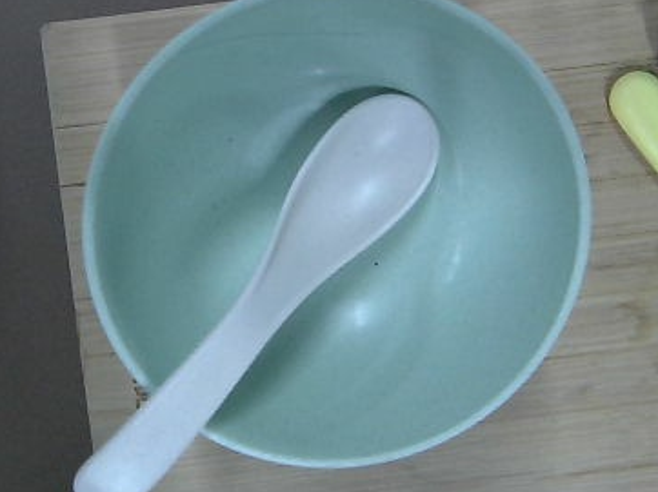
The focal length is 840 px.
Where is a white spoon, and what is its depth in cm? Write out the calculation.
Location: (368, 169)
Endpoints: (74, 489), (424, 109)
Apparent size = √((424 − 74)² + (489 − 109)²) = 517 px
Real size ≈ 14.7 cm
Depth = focal length × real size / apparent size = 840 × 14.7 / 517 = 23.9 cm
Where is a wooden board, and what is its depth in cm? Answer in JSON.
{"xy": [575, 478], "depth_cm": 33.2}
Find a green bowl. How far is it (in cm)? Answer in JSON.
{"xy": [437, 324], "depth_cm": 26.5}
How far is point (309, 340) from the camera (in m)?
0.265
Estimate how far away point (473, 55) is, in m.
0.229
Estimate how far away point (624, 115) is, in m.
0.321
